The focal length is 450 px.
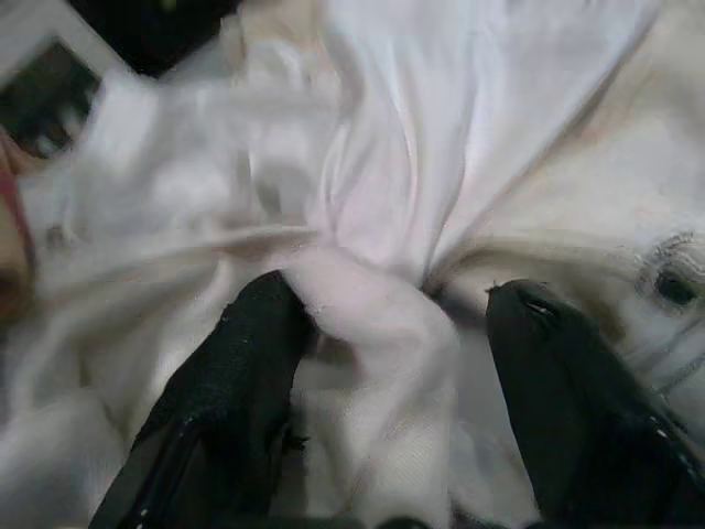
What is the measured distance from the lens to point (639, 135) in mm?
110

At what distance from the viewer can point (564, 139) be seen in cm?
11.4

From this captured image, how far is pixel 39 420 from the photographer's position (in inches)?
3.01

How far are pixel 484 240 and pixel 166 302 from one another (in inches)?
2.90

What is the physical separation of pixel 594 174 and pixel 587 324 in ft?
0.17

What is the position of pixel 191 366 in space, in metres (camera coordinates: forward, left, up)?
(0.065, 0.024, -0.015)

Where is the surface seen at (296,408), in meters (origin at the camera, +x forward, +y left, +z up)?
(0.084, 0.011, -0.027)

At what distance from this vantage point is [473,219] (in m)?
0.10

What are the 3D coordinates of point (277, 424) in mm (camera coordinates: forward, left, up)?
(77, 13, -27)

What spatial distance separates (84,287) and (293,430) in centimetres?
5.7

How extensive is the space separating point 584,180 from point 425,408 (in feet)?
0.23

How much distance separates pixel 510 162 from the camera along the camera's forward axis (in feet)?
0.36

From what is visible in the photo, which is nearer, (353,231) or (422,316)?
(422,316)

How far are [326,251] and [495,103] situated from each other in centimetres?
6.6

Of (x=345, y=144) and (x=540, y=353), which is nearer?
(x=540, y=353)

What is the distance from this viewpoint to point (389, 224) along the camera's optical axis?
108 millimetres

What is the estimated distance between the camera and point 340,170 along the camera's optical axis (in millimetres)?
122

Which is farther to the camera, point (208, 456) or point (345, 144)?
point (345, 144)

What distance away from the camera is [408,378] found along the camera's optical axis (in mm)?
75

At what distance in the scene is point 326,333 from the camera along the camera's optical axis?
8.4 centimetres

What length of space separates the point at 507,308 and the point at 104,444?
0.253 feet
